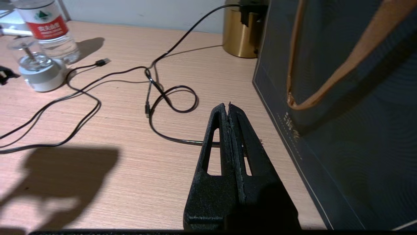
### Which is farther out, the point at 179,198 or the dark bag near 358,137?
point at 179,198

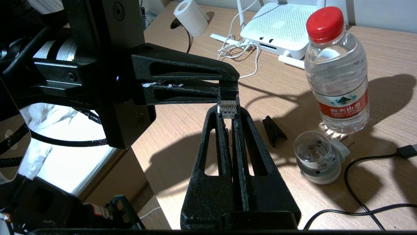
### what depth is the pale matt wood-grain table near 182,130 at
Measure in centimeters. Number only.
54.2

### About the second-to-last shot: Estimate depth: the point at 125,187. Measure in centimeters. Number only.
28.5

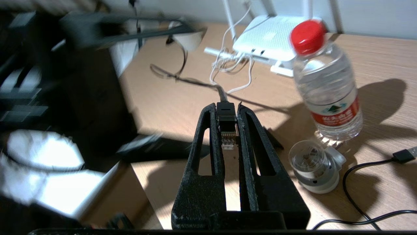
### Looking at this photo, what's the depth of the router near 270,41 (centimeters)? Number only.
49.8

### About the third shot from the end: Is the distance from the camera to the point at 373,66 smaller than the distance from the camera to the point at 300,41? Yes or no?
yes

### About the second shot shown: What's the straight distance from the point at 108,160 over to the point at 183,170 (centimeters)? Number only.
98.7

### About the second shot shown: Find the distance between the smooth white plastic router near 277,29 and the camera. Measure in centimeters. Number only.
48.8

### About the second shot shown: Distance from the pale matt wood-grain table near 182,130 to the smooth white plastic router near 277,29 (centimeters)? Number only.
33.3

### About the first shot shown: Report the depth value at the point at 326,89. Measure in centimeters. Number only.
19.2

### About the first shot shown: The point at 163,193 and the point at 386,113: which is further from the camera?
point at 163,193

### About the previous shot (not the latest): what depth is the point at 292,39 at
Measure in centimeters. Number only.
45.0

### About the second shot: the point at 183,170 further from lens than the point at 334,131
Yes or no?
yes

